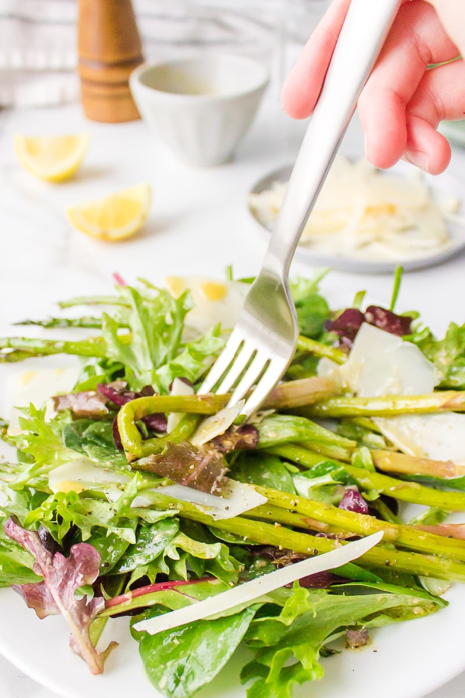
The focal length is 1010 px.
### Which is farther away in this picture, the purple-tinged leaf at <63, 589> or the white ceramic bowl? Answer in a sentence.
Of the purple-tinged leaf at <63, 589> and the white ceramic bowl, the more distant from the viewpoint is the white ceramic bowl.

### Work out how far the asparagus spear at <65, 322> is from the camera's viewpoint. Give it in cm. Answer in a sentence.
From the viewpoint of this photo, the asparagus spear at <65, 322> is 52 centimetres away.

### Depth of the lemon wedge at <113, 213> from the viewer in cm? Answer in a sentence.
The z-distance from the camera to the lemon wedge at <113, 213> is 66 centimetres.

### Guess how far point <370, 576> is from the lens. Give it in cm. Tell me briefly.
The distance from the camera to point <370, 576> is 41 centimetres.

